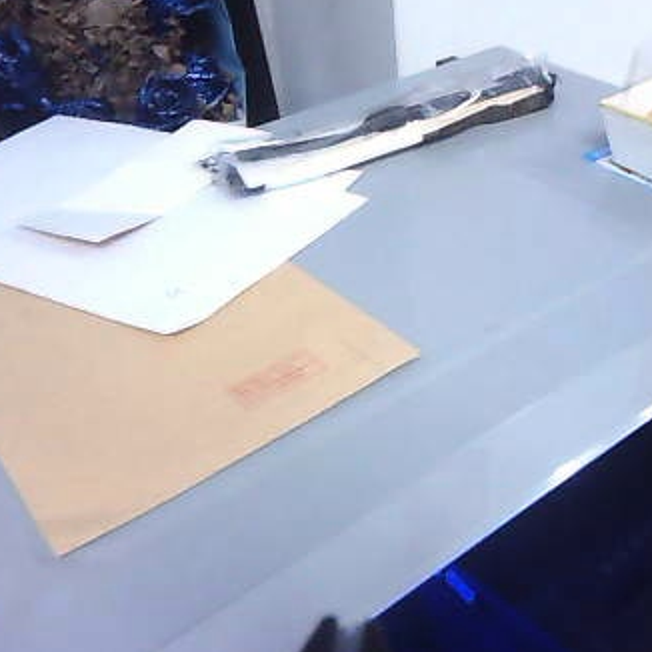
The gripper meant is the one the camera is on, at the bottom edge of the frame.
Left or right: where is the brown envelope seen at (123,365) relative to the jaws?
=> left
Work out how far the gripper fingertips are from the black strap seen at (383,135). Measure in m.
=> 0.422 m
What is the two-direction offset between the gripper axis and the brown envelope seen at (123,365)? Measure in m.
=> 0.115 m left; 0.125 m down
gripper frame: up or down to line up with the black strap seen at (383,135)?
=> down
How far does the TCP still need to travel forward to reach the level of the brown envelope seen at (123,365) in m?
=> 0.224 m
